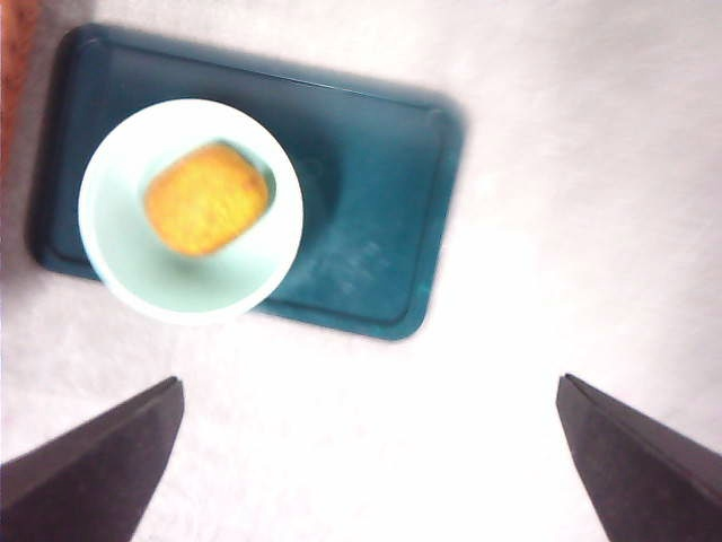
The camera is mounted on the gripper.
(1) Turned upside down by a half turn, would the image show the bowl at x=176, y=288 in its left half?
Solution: No
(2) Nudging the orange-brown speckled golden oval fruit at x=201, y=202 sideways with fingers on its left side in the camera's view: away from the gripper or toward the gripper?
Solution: Toward the gripper
